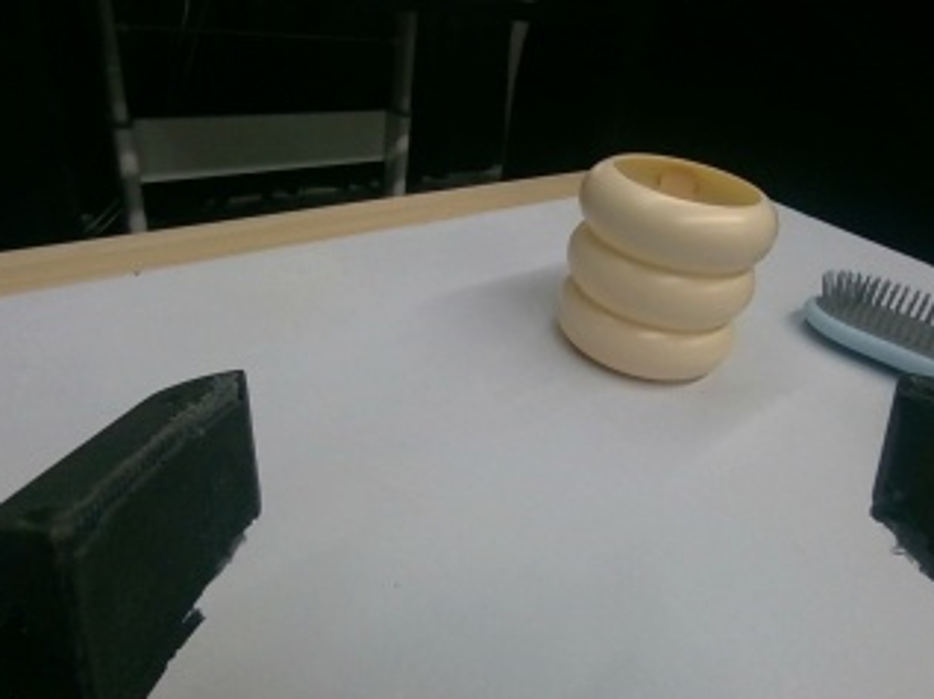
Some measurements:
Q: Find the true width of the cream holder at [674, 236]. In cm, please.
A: 9.6 centimetres
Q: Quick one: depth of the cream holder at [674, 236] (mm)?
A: 299 millimetres
